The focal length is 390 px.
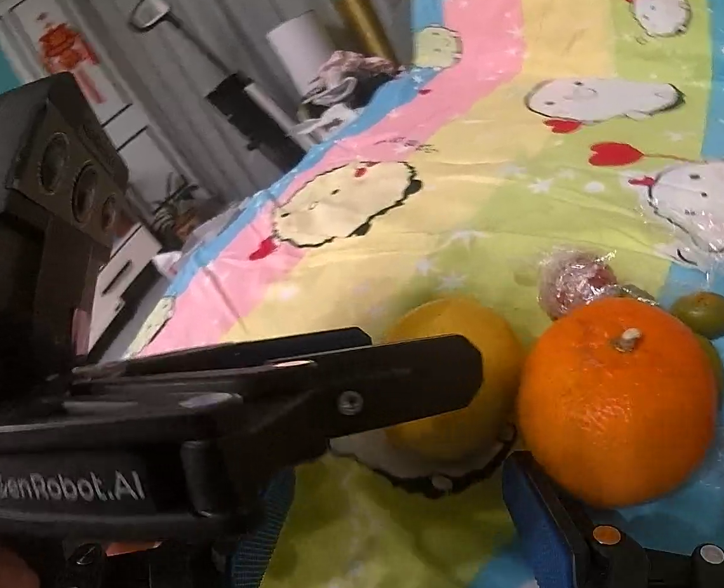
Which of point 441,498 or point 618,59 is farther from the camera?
point 618,59

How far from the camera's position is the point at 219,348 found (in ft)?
0.464

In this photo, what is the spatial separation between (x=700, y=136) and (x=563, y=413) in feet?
0.911

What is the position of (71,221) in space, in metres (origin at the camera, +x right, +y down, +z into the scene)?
(-0.090, -0.026, 0.096)

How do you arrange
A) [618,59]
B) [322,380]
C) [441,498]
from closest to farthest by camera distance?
[322,380]
[441,498]
[618,59]

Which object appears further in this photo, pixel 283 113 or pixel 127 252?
pixel 127 252

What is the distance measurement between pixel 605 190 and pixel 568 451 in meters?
0.182

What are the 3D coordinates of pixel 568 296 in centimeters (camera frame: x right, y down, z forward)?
(7.7, -0.1, 13.4)

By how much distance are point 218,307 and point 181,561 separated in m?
0.271

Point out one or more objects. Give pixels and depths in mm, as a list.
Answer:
- green olive-like fruit (705, 313): 105 mm
- orange (616, 400): 77 mm
- yellow fruit (498, 387): 112 mm

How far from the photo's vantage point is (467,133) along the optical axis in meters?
0.339

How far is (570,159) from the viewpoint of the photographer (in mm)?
239

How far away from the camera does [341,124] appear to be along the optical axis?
2.080 ft

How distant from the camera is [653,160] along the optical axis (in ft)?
0.653

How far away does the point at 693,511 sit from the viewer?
2.84 inches

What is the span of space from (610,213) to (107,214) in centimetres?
24.1

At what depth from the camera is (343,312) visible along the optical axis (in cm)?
23.2

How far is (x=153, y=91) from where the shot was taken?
5.754ft
